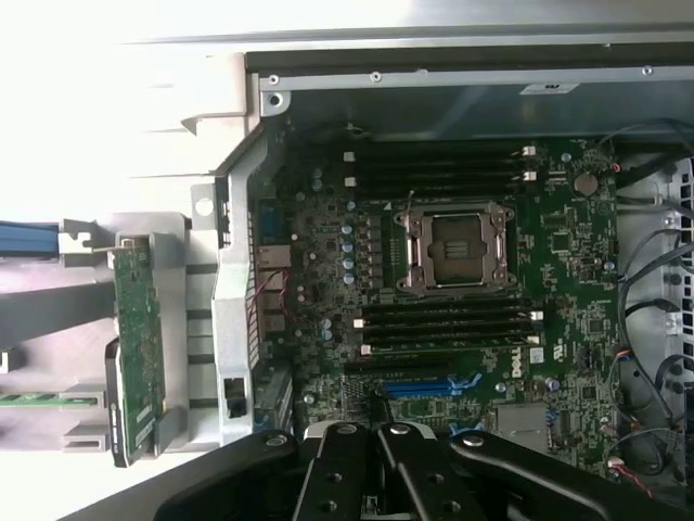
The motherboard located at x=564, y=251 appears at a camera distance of 37 centimeters.
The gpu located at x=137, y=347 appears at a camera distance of 31 centimeters.
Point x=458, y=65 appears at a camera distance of 21 centimeters.
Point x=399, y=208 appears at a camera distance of 36 centimeters.
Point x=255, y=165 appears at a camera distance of 22 centimeters.
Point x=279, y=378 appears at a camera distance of 31 centimeters.
